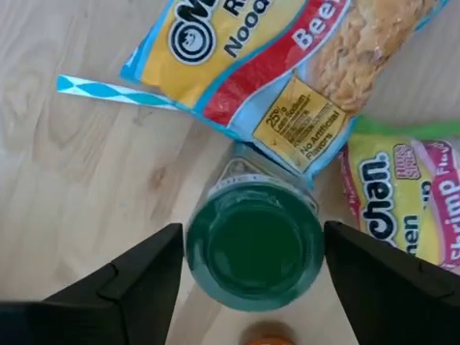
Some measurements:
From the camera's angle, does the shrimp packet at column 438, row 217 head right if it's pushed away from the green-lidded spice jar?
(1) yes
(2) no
1
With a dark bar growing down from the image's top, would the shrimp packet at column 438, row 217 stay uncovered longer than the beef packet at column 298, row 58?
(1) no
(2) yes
2
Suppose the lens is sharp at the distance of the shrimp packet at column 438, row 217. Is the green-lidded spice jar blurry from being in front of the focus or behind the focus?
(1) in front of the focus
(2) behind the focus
1
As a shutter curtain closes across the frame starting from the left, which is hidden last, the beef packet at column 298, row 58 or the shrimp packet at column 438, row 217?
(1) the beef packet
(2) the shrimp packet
2
